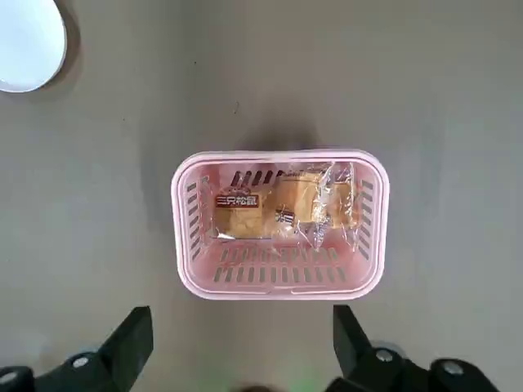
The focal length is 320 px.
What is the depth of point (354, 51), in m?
0.497
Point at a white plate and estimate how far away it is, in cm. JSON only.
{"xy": [33, 40], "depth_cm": 50.9}
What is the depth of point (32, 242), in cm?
59.4
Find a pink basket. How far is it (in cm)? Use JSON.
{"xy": [218, 269], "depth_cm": 48.8}
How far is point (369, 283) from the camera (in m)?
0.429
